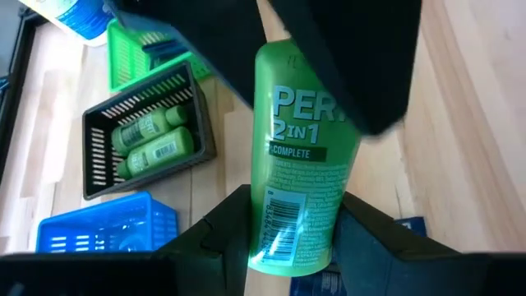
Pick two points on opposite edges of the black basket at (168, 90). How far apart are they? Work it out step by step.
True span ≈ 11.0 cm
Opposite edges: (122, 91), (156, 179)
Span in the image = √((156 − 122)² + (179 − 91)²) = 94 px
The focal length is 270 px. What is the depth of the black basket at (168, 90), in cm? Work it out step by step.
Depth = focal length × true span / span in the image = 270 × 11.0 / 94 = 31.6 cm
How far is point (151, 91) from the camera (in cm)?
31.2
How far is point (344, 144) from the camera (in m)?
0.08
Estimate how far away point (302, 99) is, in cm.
7.6
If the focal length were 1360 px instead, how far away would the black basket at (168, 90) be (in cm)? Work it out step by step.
Depth = focal length × true span / span in the image = 1360 × 11.0 / 94 = 159.1 cm
